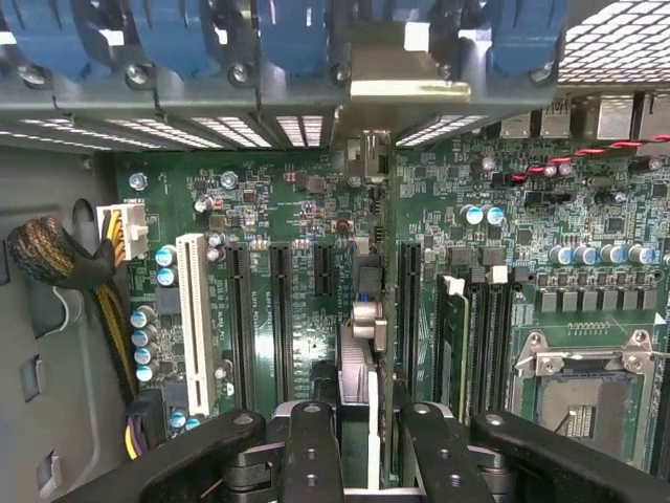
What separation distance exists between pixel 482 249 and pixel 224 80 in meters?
0.153

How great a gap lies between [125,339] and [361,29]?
0.173 m

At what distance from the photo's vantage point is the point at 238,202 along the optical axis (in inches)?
7.60

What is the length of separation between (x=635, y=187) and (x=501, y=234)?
7.0cm

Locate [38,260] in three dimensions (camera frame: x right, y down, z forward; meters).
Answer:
(-0.092, 0.001, 0.126)

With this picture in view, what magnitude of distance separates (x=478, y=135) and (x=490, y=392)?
130mm

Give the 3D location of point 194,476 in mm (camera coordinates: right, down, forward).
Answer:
(-29, 46, 86)

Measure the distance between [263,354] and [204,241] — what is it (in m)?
0.063

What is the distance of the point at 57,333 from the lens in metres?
0.156

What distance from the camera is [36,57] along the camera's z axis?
72mm

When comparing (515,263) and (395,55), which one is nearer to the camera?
(395,55)

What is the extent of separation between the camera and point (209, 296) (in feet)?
0.650

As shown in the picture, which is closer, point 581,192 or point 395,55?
point 395,55

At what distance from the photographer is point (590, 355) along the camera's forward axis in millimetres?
205

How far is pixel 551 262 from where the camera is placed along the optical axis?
0.204 meters

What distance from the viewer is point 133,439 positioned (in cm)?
17.9

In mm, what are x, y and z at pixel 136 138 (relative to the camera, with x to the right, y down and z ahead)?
(-66, -40, 137)

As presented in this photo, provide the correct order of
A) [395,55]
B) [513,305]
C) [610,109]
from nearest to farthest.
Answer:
[395,55], [610,109], [513,305]

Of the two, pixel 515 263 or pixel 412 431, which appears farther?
pixel 515 263

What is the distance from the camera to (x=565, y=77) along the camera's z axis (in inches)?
5.78

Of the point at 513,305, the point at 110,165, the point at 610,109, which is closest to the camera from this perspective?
the point at 610,109

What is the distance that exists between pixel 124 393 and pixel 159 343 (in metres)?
0.030

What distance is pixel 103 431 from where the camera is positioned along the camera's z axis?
18.6 centimetres
